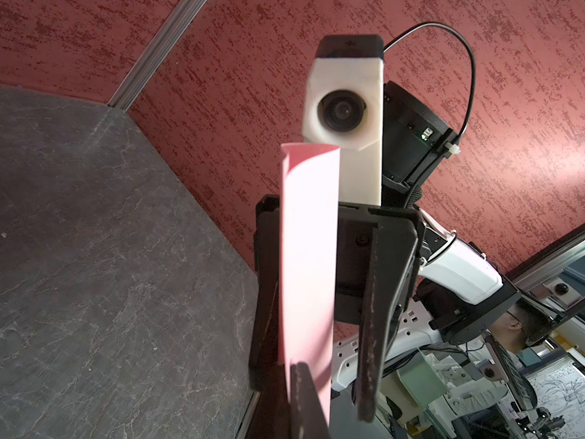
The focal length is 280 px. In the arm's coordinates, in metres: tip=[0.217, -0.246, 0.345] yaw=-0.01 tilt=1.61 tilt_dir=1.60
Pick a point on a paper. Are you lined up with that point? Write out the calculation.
Paper: pixel (308, 247)
Where the gripper would land if it went straight down: (289, 376)
Offset right in the picture ~ -0.028 m, after correcting for the viewing angle (in raw pixels, the point is right of the landing spot)
Offset up in the picture ~ 0.007 m
Picture right, in the arm's axes = (cos(yaw), sin(yaw)) = (cos(-0.01), sin(-0.01)) = (1.000, -0.010)
Picture up, in the arm's axes = (-sin(yaw), cos(yaw)) = (0.010, 1.000)
Move = offset right * picture right + offset up * picture up = -0.028 * (1.000, -0.010) + 0.007 * (0.010, 1.000) = (-0.028, 0.007) m
Target = tip + move = (0.217, -0.246) + (-0.028, 0.007) = (0.189, -0.239) m
Length of the move = sqrt((-0.028)**2 + 0.007**2) = 0.029 m
Lined up (within 0.02 m)? 0.029 >= 0.02, so no
